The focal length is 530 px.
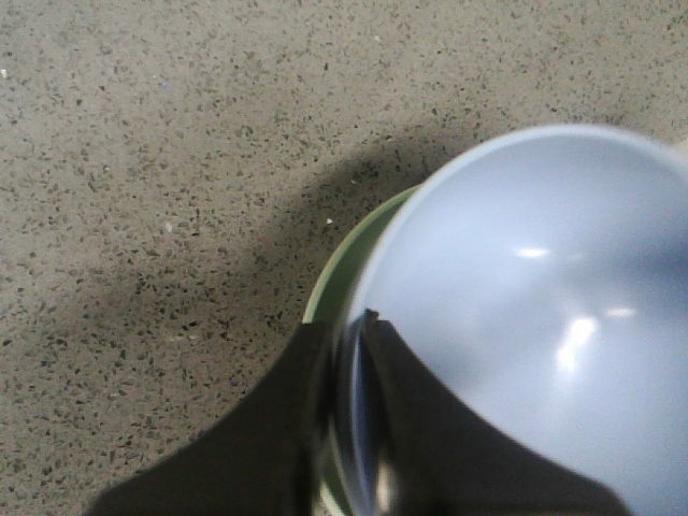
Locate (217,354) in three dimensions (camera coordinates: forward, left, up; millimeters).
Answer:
(205, 49, -47)

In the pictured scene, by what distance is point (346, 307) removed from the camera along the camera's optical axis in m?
0.15

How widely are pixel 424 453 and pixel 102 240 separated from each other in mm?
171

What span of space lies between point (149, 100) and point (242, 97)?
0.04 meters

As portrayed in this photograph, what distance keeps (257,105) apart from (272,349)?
10.2 centimetres

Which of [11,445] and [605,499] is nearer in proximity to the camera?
[605,499]

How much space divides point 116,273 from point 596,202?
0.17 meters

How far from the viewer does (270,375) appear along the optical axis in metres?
0.09

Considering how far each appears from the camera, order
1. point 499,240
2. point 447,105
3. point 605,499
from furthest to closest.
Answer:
point 447,105, point 499,240, point 605,499

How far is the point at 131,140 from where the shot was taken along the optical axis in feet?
0.69

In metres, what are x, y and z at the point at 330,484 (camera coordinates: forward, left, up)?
(0.130, 0.004, -0.061)

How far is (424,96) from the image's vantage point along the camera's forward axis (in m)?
0.24

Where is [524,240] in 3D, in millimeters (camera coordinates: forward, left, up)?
(163, -55, -2)

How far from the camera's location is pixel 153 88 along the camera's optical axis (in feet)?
0.71

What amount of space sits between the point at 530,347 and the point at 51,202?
18.1 cm

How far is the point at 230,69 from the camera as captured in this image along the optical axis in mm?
225

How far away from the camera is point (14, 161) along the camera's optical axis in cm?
20.2

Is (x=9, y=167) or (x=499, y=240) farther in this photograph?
(x=9, y=167)

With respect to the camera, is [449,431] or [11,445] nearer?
[449,431]

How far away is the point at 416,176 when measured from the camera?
0.769 feet

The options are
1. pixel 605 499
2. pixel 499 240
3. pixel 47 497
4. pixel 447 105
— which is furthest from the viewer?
pixel 447 105

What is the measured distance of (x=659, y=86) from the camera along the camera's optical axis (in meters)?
0.27

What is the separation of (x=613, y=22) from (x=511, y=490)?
0.908 feet
